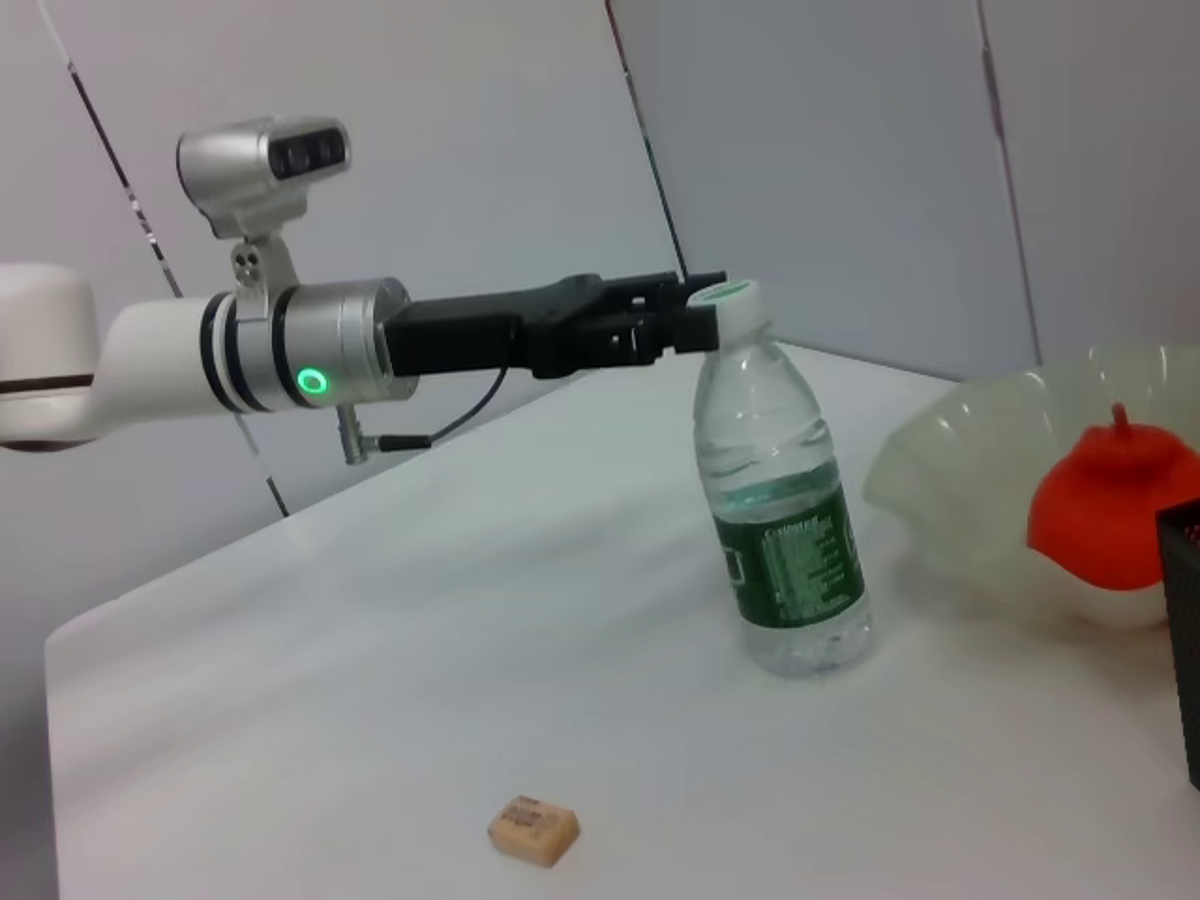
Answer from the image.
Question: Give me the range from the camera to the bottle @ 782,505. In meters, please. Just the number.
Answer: 0.492

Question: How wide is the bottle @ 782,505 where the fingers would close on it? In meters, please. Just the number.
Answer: 0.059

